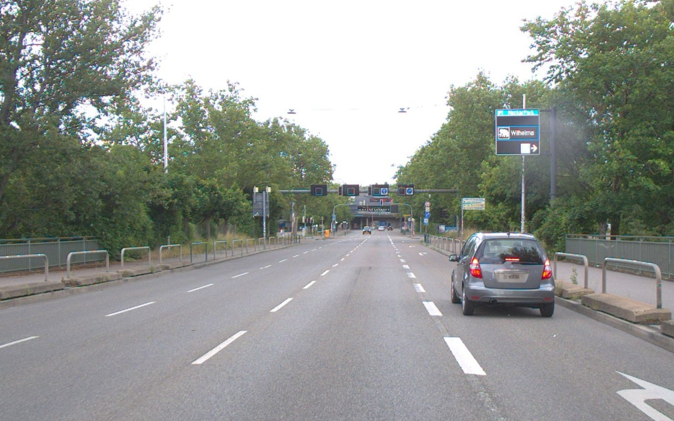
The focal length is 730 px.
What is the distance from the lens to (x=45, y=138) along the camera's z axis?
2996 cm

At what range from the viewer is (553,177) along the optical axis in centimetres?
3962

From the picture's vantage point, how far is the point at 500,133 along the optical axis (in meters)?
39.7

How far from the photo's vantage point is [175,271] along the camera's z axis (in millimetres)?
30238

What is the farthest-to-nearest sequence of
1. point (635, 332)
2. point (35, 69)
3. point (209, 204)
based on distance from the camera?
1. point (209, 204)
2. point (35, 69)
3. point (635, 332)

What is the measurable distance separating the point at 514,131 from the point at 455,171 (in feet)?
111

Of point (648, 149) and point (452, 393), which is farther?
point (648, 149)

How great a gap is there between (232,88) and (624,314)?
60.6 m

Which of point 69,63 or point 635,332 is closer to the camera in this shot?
point 635,332

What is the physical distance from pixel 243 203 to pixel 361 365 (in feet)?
176

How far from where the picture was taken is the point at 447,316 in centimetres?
1366

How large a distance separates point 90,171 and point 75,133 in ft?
7.13

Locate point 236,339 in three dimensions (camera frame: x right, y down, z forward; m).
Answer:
(-1.44, 1.78, 10.60)

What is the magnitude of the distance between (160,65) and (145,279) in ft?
33.5

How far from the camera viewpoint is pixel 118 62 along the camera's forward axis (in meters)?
30.9

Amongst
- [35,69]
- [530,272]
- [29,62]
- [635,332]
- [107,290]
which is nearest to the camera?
[635,332]

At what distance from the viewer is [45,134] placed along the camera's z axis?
29.4 m

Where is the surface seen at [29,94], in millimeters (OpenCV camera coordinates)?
(-12483, -4498, 30638)

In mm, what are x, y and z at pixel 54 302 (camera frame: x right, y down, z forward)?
(-6765, 2109, 17920)

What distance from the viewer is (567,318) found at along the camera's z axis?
13.5 m

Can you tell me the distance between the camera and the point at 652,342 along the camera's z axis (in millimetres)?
10589

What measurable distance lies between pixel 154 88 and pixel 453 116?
50031 mm

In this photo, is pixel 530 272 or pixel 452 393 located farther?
pixel 530 272
